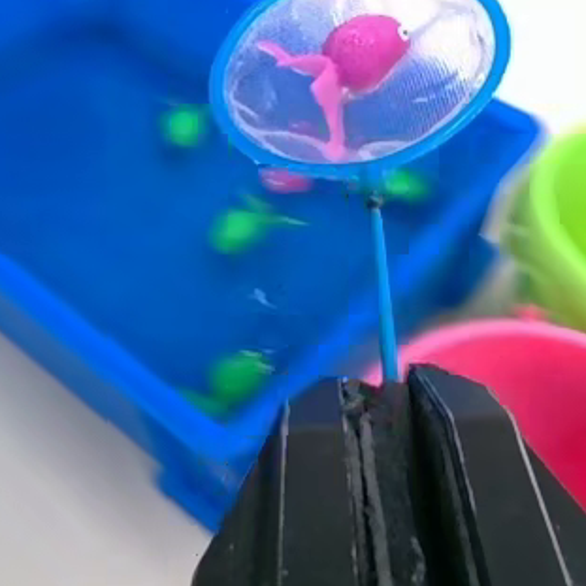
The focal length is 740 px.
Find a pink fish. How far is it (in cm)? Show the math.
Pixel: (362, 48)
Opposite edges: (314, 92), (408, 33)
Size in the image = sqrt((408 - 314)^2 + (92 - 33)^2) = 111 px
Real size ≈ 2.8 cm
Depth = focal length * real size / size in the image = 740 * 2.8 / 111 = 18.7 cm
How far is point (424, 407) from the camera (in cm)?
7.9
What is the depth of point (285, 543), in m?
0.061
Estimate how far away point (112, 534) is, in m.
0.257
